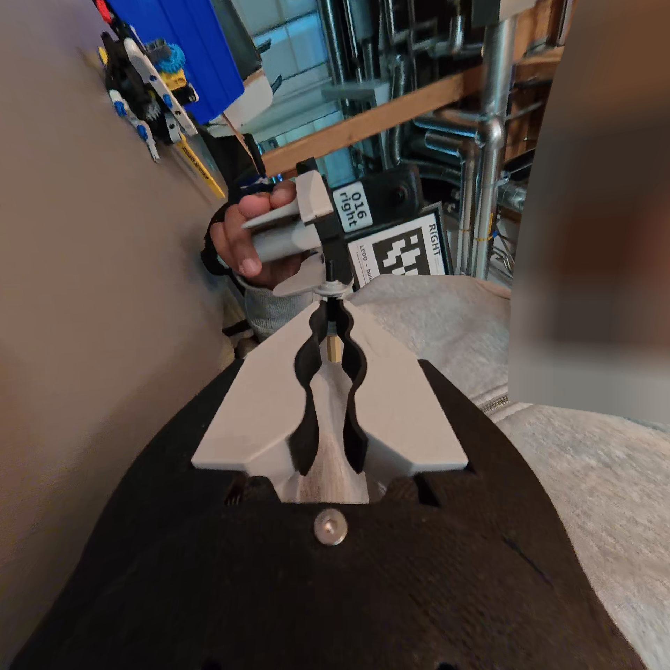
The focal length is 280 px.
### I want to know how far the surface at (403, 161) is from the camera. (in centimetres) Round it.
roughly 377cm

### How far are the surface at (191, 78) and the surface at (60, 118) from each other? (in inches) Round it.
roughly 12in

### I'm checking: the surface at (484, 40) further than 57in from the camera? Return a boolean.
true

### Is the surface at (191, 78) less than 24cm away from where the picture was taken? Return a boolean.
false

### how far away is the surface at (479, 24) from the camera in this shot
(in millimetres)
roughly 2013mm

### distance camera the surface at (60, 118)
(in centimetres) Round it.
roughly 15cm

